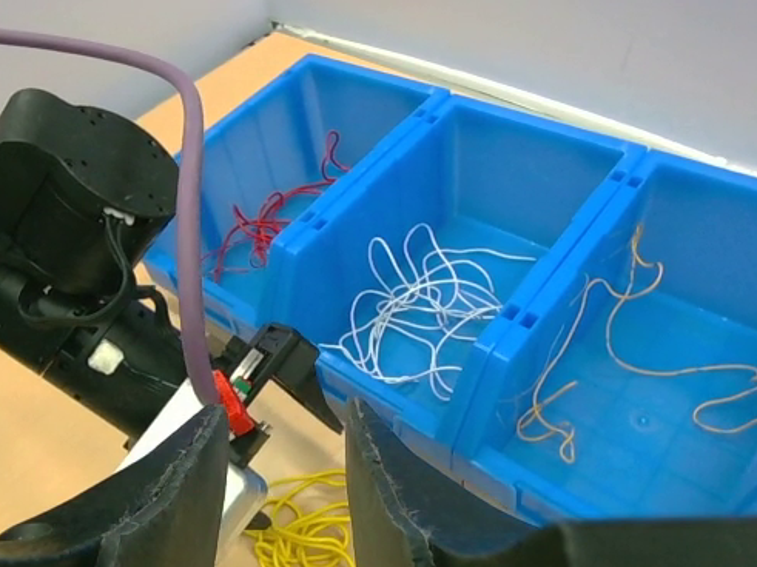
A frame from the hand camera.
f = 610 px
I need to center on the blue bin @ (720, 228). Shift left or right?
right
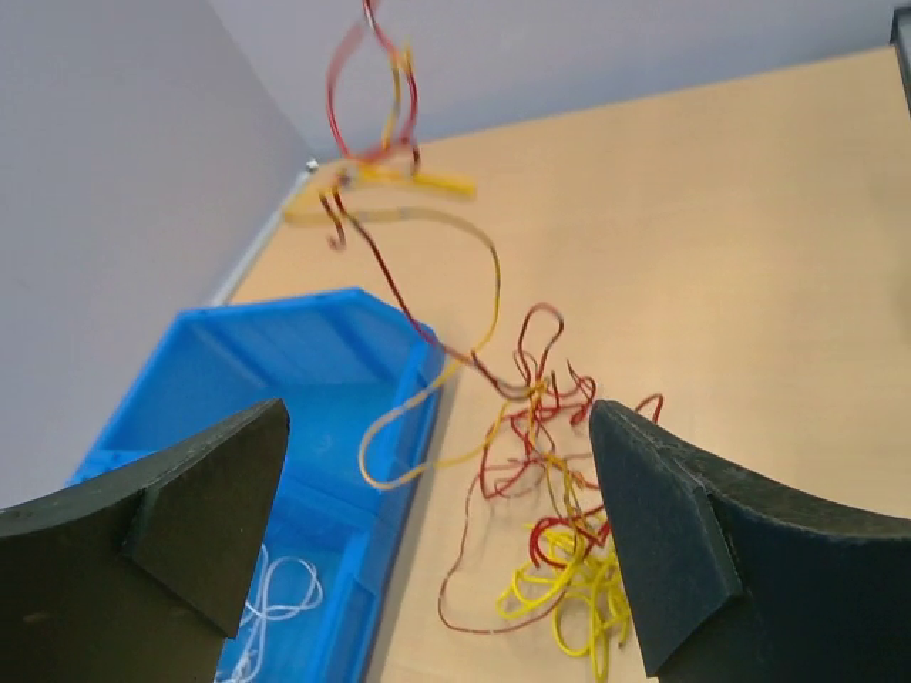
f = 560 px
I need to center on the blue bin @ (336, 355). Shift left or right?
left
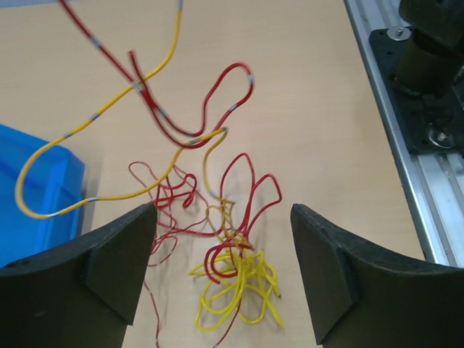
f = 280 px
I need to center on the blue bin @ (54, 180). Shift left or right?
left
